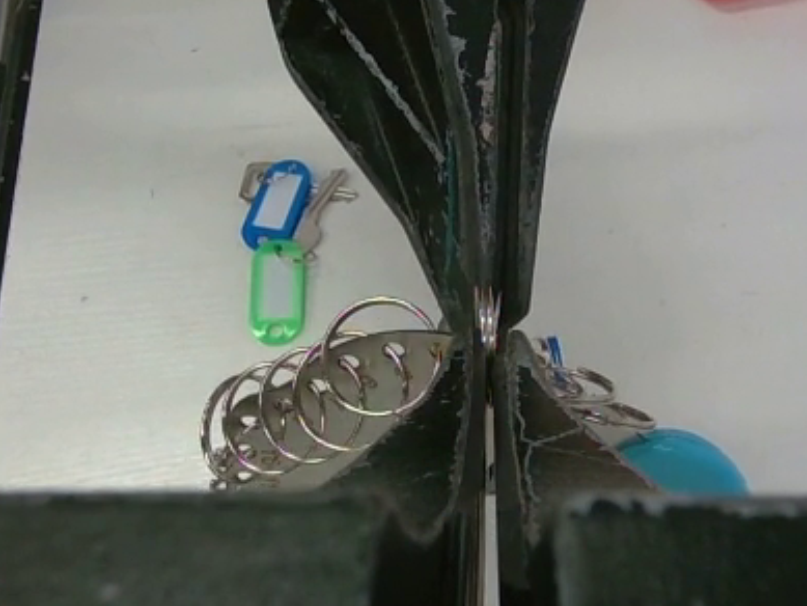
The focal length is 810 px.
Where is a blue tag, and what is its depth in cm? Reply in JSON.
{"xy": [276, 210], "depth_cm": 36.4}
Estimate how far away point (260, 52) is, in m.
0.424
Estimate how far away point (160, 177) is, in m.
0.375
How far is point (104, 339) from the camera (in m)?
0.328
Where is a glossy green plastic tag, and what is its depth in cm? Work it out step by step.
Position in the image: (281, 262)
Endpoints: (252, 293), (305, 293)
Span in pixels = 305 - 252 = 53 px
Real span ≈ 2.3 cm
Depth = focal length × real span / span in pixels = 810 × 2.3 / 53 = 35.2 cm
